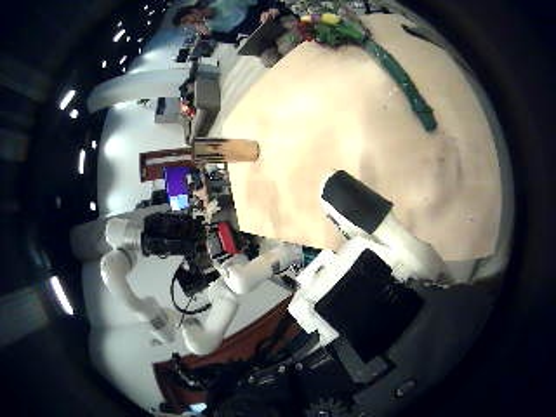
**Question:** distance camera the spot @ column 228, row 150
I need it in centimetres.
**Answer:** Looks like 47.2 cm.

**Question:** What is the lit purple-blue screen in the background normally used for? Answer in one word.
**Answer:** Viewing

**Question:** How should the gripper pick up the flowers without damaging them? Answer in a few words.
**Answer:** Gently, by the green stem

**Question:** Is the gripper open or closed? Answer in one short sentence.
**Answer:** The gripper's state can't be clearly made out from this view.

